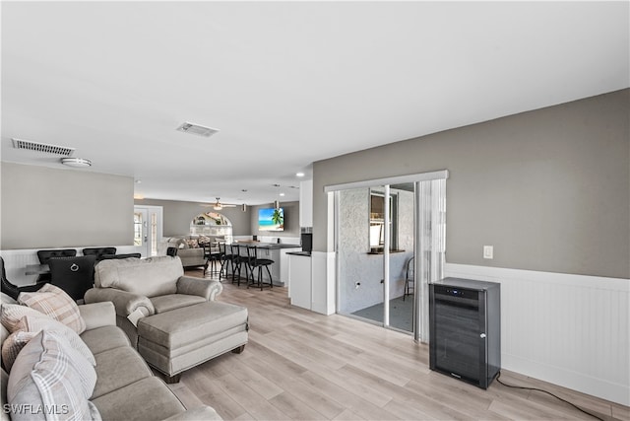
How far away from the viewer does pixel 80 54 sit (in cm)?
185

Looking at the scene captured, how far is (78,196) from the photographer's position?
568 centimetres

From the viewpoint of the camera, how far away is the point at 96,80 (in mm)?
2172

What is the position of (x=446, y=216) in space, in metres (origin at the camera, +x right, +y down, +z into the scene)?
(1.46, 0.07, 3.34)

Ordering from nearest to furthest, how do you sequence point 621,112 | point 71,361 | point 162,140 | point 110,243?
point 71,361 < point 621,112 < point 162,140 < point 110,243

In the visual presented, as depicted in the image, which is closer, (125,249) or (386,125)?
(386,125)

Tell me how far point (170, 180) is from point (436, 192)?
232 inches

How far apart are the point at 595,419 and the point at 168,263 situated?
14.0ft

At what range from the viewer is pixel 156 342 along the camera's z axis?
267cm

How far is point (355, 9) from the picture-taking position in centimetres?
147

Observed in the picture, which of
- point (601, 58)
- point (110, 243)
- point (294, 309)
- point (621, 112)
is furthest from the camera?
point (110, 243)

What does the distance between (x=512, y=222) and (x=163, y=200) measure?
11.6m

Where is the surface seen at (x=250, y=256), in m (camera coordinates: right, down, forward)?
(-1.46, 1.05, 6.82)

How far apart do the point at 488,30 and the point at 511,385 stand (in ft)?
9.02

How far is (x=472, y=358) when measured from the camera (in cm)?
261

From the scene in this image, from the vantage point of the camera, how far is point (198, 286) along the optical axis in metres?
3.59

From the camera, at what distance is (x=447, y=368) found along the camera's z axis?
2746 millimetres

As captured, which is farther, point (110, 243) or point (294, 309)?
point (110, 243)

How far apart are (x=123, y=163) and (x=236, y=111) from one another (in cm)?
333

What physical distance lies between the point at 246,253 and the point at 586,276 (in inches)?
239

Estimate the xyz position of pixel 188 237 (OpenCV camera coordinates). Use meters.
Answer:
(-4.89, 1.03, 11.67)

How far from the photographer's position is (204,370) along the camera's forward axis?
2855 mm
